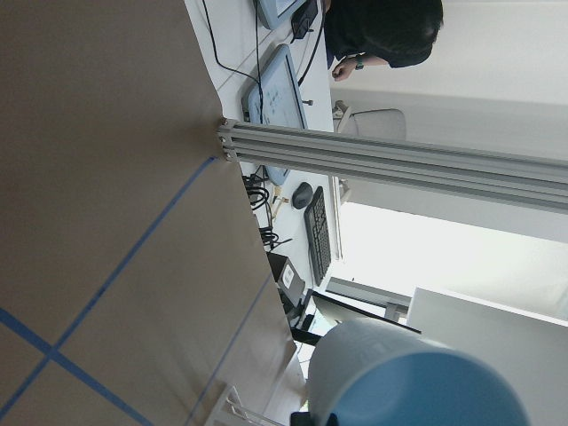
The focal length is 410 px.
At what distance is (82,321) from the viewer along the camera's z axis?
0.482 meters

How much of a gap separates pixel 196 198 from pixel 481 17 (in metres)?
2.138

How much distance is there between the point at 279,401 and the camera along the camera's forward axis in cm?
123.1

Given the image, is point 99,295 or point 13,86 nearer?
point 13,86

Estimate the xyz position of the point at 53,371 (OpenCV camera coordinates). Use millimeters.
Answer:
(-257, 174, 458)

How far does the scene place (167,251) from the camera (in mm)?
598

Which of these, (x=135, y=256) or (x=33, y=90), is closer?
(x=33, y=90)

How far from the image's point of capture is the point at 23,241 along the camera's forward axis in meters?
0.396

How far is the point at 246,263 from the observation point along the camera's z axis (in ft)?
2.746

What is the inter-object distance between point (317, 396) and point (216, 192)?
523 millimetres

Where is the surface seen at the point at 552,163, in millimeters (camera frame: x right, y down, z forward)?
(308, -59, 473)

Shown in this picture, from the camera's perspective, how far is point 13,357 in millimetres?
410

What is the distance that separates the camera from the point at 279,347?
112.6 centimetres

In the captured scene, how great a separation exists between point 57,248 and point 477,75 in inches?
98.85

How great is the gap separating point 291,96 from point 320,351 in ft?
2.968

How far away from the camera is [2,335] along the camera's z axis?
0.395 m

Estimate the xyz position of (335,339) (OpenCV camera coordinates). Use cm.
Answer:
(2.7, 6.4, 21.4)

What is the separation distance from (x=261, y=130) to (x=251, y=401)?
28.30 inches

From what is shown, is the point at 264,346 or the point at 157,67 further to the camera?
the point at 264,346

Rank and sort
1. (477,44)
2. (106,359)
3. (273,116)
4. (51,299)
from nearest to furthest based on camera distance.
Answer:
(51,299) < (106,359) < (273,116) < (477,44)

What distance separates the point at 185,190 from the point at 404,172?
312 millimetres

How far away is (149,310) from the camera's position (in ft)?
1.932

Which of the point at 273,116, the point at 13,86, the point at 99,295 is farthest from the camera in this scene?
the point at 273,116
